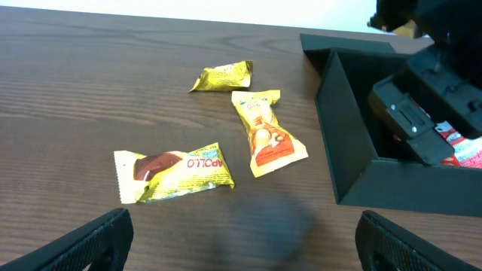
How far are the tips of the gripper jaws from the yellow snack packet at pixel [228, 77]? Approx. 0.290 m
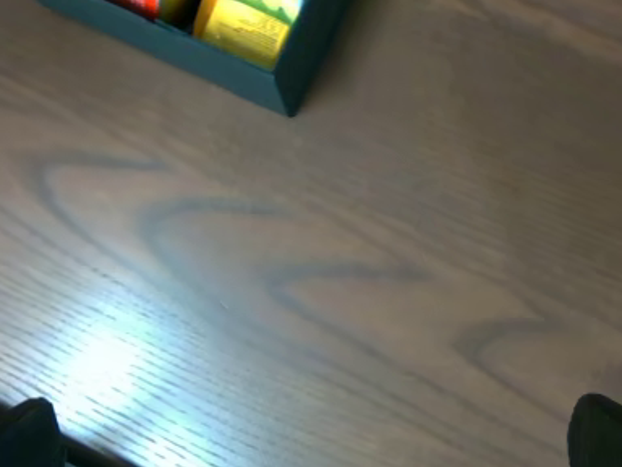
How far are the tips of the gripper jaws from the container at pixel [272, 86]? Approx. 0.251 m
